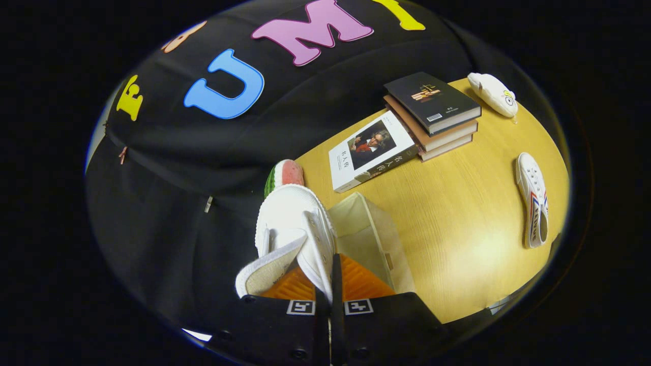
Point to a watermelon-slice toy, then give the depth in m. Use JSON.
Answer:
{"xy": [284, 174], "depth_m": 0.559}

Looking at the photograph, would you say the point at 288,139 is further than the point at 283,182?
Yes

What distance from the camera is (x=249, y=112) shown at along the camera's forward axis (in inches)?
22.53

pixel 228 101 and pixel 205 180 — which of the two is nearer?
pixel 228 101

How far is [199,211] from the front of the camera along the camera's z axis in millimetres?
796

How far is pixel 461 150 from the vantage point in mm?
328

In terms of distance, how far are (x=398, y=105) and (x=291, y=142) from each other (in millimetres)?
523

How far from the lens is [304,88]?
53.2 cm

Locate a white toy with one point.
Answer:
[493, 94]

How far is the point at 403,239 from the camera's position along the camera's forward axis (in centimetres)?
34.7

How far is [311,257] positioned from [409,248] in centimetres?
30.6

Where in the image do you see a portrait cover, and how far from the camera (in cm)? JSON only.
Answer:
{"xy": [370, 151], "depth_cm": 43.6}

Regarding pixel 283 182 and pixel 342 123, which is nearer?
pixel 283 182

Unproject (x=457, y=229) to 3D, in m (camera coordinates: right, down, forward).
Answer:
(0.276, 0.100, 0.275)

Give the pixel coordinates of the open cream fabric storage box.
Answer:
[376, 239]

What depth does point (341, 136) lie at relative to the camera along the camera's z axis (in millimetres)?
627

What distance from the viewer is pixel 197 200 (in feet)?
2.675

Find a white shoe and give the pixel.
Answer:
(292, 229)

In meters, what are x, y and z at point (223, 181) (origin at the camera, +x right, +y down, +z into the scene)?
(-0.642, -0.056, 0.857)

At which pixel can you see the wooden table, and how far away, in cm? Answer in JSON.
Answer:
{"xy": [457, 203], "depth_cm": 29.6}

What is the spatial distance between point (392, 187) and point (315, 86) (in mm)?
517

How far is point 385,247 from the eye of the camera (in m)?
0.219

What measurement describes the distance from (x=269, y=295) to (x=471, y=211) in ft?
1.307
